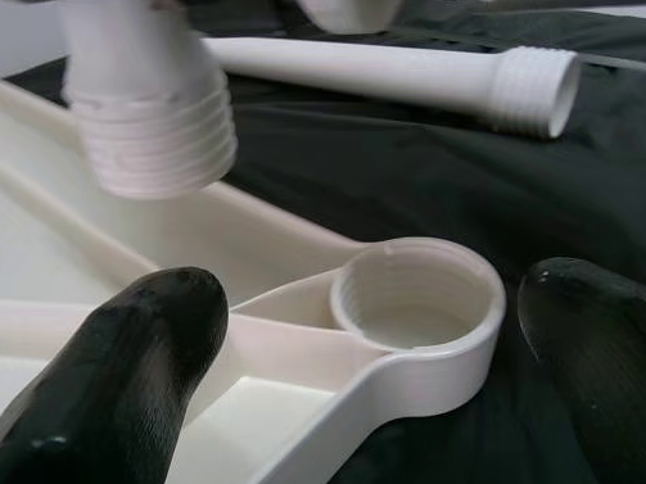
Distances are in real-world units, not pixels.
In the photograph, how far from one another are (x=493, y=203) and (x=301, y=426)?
0.504 feet

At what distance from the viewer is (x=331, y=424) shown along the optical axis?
137 millimetres

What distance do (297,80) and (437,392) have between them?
257 mm

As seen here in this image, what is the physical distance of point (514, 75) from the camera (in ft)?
0.935

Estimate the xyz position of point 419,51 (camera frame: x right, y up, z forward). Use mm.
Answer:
(58, 114, 317)

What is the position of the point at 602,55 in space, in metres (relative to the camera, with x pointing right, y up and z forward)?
(0.205, 0.136, 0.383)

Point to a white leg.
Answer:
(154, 125)

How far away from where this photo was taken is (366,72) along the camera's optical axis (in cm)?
32.5

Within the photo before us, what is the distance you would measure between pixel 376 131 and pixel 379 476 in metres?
0.206

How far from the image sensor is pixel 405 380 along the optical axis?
0.479 feet

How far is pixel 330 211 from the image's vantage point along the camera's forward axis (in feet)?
0.807

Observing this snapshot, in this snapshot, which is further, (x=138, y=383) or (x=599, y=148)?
(x=599, y=148)

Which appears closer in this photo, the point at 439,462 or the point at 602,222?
the point at 439,462

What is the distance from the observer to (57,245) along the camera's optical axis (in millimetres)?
221

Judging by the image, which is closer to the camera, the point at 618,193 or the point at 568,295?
the point at 568,295

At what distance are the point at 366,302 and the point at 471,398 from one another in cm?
4.5

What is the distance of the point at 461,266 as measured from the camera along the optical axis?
0.551 ft

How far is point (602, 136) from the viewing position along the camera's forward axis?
28.6cm
